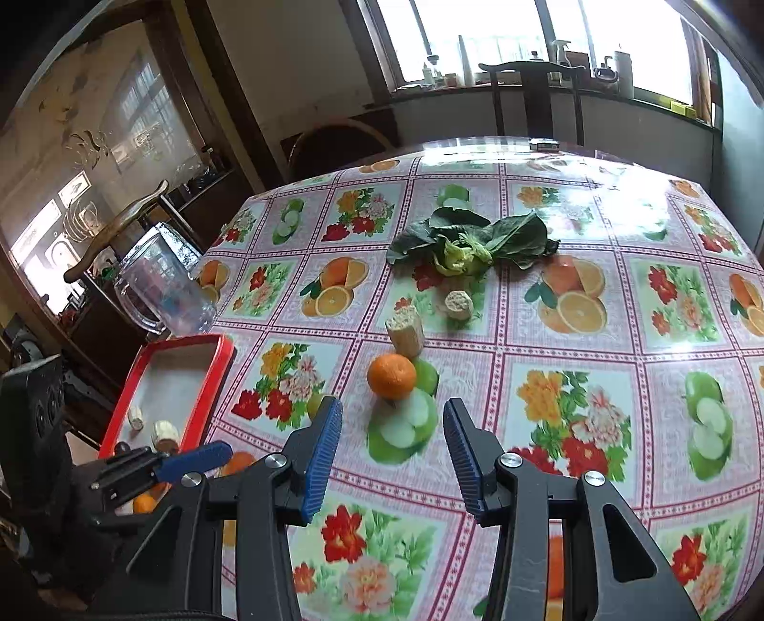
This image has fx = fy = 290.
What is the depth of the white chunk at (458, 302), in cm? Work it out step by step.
Actual span ~ 2.5 cm
Endpoints: (458, 290), (458, 319)
Span in pixels = 319 - 290 = 29 px
Distance from the camera = focal length * actual span / span in pixels = 290 * 2.5 / 29 = 25.0 cm
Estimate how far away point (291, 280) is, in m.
0.36
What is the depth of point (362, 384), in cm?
23.6
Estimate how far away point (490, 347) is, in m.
0.22
